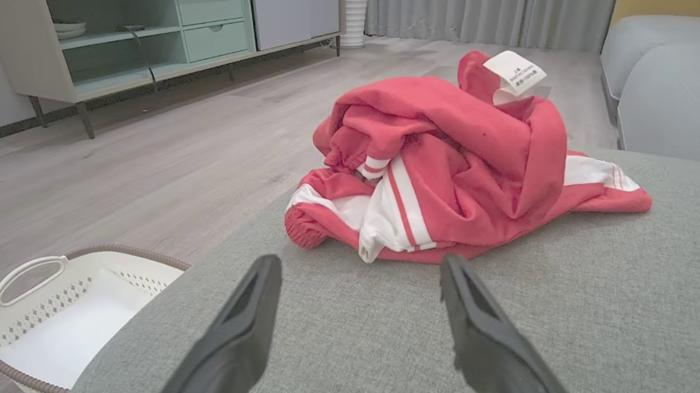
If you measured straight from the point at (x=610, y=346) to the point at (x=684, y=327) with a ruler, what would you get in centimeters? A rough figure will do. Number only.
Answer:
4
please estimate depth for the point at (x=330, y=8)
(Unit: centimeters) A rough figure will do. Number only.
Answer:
277
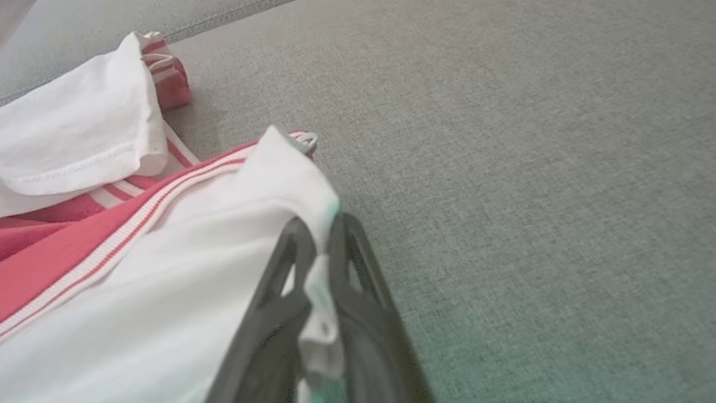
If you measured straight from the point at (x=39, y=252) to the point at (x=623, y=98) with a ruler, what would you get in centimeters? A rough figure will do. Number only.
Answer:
24
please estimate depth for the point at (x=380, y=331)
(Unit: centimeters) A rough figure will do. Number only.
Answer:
8
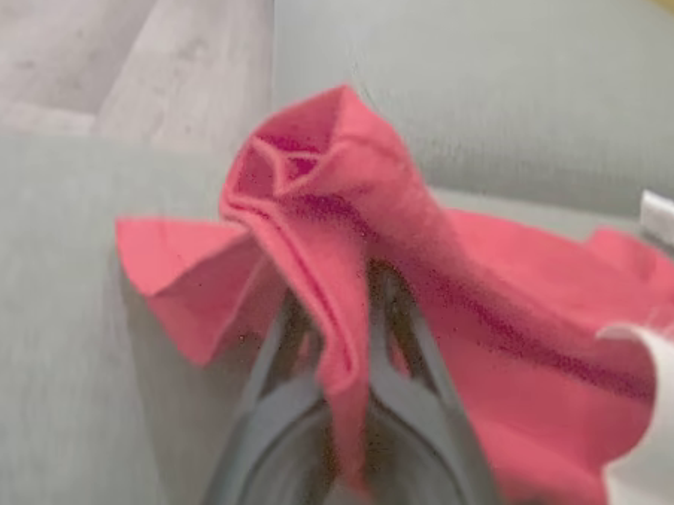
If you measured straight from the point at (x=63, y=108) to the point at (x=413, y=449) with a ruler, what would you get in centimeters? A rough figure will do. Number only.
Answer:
118
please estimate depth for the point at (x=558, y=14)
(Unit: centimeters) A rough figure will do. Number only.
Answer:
78
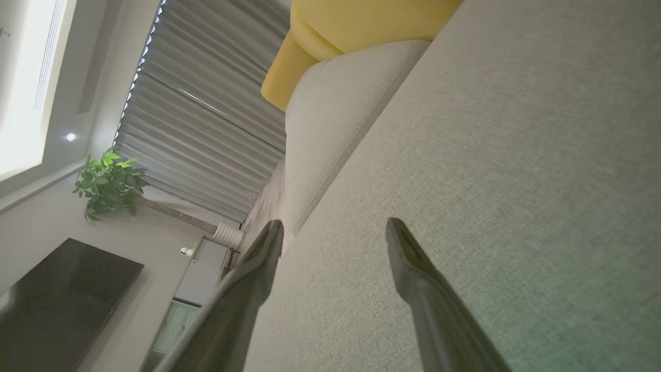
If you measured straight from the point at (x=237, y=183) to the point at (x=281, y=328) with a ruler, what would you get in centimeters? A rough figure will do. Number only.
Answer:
386
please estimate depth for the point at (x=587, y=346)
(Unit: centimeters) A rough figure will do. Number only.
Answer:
10
